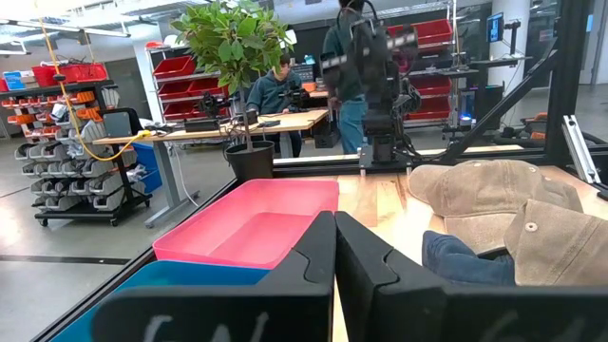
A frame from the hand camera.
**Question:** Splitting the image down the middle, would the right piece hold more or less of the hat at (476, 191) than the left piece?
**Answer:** more

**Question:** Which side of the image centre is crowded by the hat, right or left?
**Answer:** right

